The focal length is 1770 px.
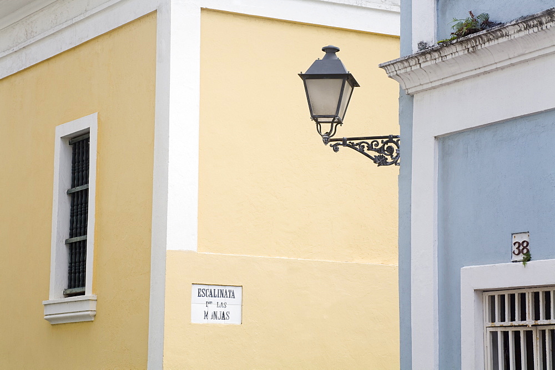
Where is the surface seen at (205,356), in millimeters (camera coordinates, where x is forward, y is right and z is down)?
(17406, -707, 1696)

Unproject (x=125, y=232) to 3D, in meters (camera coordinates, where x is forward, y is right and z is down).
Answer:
(18.47, -1.58, 0.50)

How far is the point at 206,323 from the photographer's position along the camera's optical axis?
17.5m

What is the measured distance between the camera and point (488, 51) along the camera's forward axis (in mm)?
11328

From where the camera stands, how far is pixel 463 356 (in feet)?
37.4

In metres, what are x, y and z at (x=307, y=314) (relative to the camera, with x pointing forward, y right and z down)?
(18.78, 0.32, 1.38)

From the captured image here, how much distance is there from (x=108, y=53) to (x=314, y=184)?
2.76m

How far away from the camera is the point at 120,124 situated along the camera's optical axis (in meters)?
19.1

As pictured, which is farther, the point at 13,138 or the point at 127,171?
the point at 13,138

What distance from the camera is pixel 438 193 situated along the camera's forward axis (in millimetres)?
12133

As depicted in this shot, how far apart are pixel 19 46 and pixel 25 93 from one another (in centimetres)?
66

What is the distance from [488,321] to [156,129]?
731 centimetres

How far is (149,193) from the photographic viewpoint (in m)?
18.0

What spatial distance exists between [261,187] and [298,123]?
41.1 inches

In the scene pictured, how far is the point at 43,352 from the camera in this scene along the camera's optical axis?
66.7 feet

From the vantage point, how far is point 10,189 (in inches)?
887

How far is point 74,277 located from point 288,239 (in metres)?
2.77

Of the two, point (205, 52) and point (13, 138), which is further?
point (13, 138)

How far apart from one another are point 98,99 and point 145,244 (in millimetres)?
2688

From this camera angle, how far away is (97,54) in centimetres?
2011
